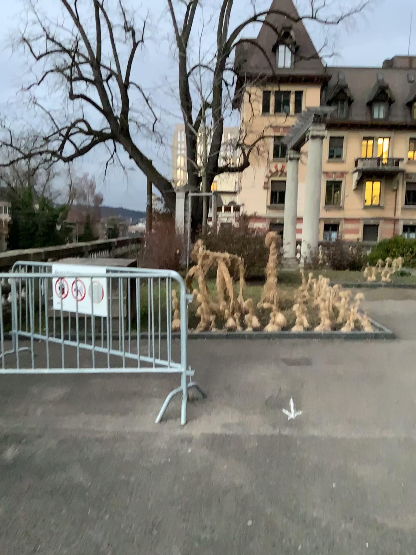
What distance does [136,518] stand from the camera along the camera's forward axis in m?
2.34

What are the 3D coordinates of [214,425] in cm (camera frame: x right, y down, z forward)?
(5, 115, 344)

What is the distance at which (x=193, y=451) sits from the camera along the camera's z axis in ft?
9.96

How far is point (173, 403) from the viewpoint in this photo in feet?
12.4

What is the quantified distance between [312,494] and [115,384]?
91.1 inches

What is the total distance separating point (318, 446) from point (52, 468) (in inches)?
67.6

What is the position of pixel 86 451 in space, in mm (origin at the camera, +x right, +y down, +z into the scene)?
(-805, 1198, 3074)

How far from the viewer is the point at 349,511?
2.37 m

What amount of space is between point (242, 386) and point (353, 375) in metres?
1.13

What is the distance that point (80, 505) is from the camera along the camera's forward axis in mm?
2469

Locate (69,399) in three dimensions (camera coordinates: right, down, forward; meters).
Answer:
(-1.19, 1.10, 3.96)

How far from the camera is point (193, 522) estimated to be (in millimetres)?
2293

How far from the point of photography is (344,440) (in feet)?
10.3

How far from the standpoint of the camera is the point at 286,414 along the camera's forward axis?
359 centimetres

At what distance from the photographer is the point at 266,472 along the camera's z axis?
2.74 meters
